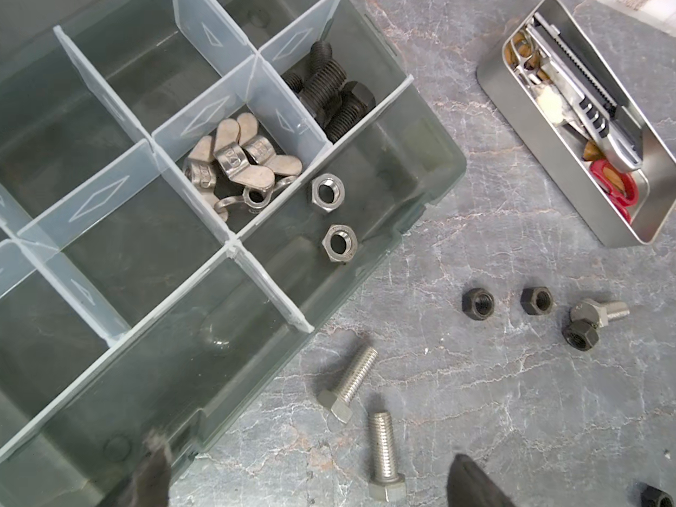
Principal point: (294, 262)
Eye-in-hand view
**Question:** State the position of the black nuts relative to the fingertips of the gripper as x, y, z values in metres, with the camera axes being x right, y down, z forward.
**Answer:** [0.190, -0.021, 0.206]

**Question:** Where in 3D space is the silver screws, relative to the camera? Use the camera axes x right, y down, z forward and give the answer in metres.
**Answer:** [0.051, 0.121, 0.242]

